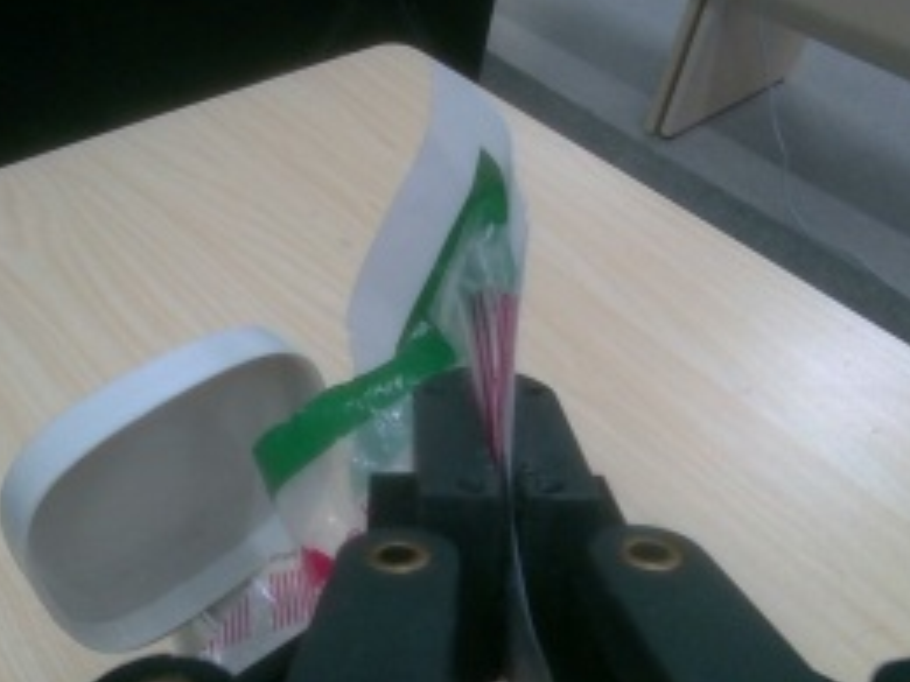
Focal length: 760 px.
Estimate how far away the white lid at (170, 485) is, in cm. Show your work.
True size ≈ 7.2 cm
Edges: (29, 580), (320, 386)
Apparent size = √((320 - 29)² + (580 - 386)²) = 350 px
Distance = focal length × true size / apparent size = 760 × 7.2 / 350 = 15.6 cm
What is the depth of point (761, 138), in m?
1.716
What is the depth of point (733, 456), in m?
0.373
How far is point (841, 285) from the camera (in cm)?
141.0
